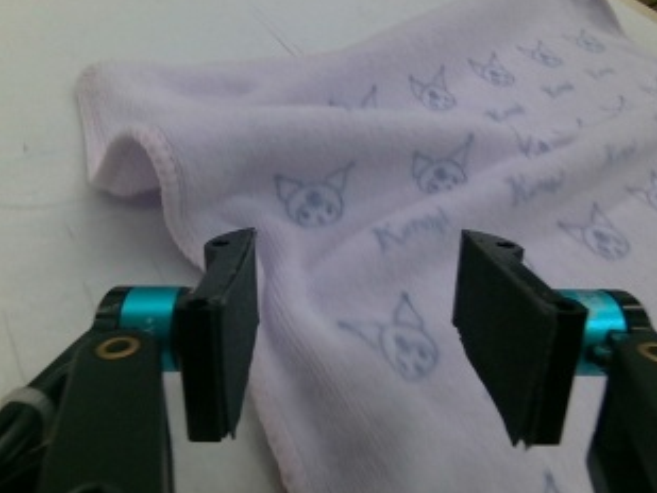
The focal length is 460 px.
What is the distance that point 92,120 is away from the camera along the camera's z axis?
0.517 feet

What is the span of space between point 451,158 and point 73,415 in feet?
0.537

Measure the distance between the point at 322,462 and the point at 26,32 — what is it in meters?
0.203

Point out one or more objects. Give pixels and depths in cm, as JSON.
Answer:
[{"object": "towel", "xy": [500, 149], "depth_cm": 19.9}]

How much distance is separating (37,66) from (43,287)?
103 millimetres

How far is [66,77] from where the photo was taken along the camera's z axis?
17.4 cm

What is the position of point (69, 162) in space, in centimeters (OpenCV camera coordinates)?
(-8.6, -2.8, 14.9)

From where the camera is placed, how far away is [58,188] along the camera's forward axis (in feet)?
0.467

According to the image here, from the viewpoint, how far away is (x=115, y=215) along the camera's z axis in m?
0.141

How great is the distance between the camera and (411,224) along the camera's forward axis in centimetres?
16.3

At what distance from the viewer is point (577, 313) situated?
2.79 inches

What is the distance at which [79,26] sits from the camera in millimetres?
196

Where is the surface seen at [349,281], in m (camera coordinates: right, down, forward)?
(0.006, 0.010, 0.136)

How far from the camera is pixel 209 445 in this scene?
0.109 m

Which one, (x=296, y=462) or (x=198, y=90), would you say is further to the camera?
(x=198, y=90)

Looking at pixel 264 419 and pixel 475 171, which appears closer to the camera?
pixel 264 419

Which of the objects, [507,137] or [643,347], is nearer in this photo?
[643,347]
